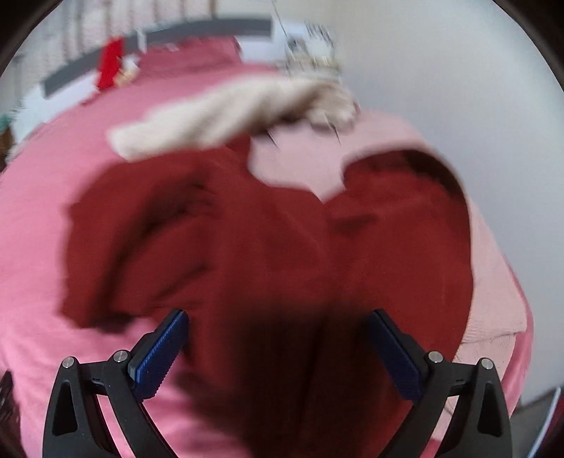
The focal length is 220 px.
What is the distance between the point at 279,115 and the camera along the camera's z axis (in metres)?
0.263

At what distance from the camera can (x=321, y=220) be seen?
0.144m

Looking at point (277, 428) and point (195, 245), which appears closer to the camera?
point (277, 428)

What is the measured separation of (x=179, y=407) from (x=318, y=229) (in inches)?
5.45

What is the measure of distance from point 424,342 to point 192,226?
15.7 centimetres

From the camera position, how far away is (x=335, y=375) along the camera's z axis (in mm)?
91

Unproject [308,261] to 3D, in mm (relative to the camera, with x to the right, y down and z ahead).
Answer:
(18, 8, 122)

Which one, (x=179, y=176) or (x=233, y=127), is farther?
(x=233, y=127)

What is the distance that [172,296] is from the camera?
0.393 ft

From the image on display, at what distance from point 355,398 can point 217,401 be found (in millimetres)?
70

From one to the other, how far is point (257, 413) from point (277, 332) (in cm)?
4.5

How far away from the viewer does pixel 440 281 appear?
11.4 centimetres

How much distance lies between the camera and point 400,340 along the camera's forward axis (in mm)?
72

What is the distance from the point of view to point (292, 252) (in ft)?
0.411

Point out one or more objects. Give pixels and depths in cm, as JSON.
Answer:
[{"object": "crumpled dark red garment", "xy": [253, 239], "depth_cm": 12.6}, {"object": "cream garment", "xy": [218, 116], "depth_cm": 23.0}]

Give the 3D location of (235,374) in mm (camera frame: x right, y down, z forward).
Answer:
(-19, 60, 91)

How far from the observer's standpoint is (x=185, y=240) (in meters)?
0.128

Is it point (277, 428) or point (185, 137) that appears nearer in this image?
point (277, 428)
